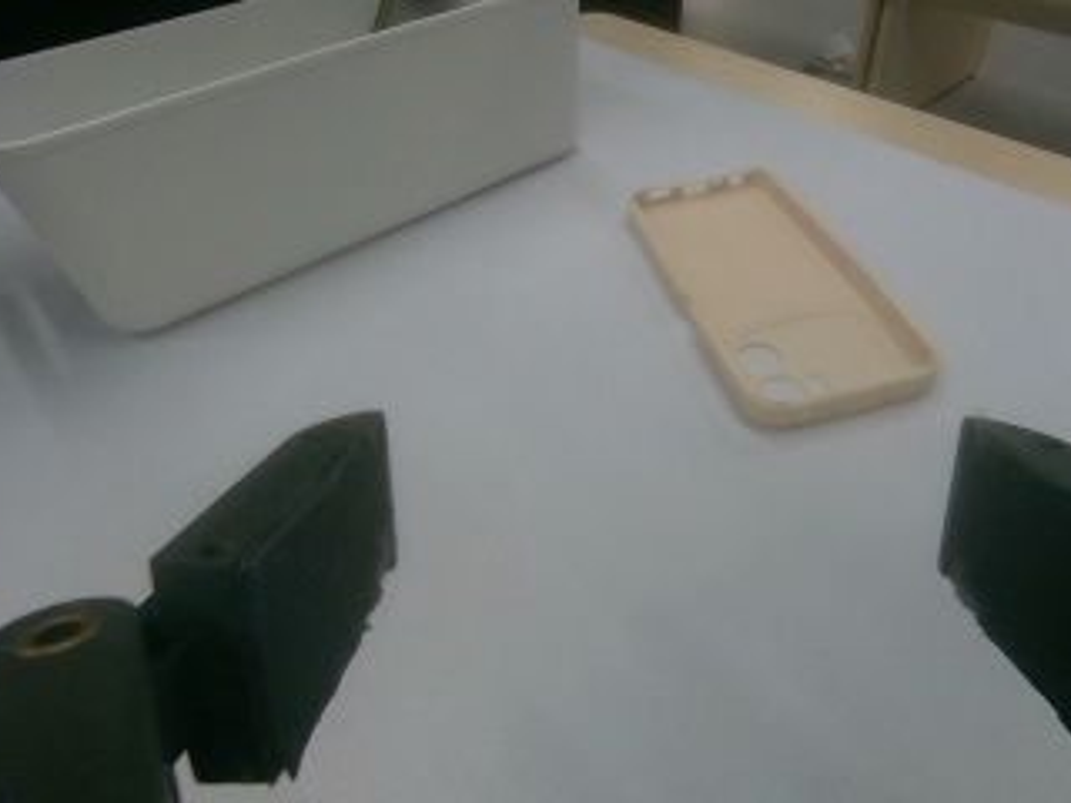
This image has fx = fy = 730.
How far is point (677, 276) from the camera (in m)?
0.330
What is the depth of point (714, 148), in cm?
42.5
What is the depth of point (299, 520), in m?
0.069
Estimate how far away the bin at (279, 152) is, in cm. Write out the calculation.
Actual span ~ 26.1 cm
Opposite edges: (17, 210), (578, 70)
Apparent span = sqrt((578 - 17)**2 + (210 - 70)**2) = 578 px
Distance from the camera = focal length * actual span / apparent span = 730 * 26.1 / 578 = 33.0 cm
